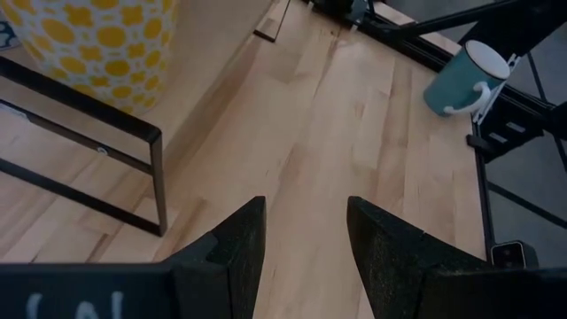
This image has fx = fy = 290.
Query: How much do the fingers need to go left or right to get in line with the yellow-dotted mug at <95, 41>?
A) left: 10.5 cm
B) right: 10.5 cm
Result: A
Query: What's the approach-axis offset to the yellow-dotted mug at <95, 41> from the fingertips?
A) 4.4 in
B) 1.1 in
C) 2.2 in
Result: C
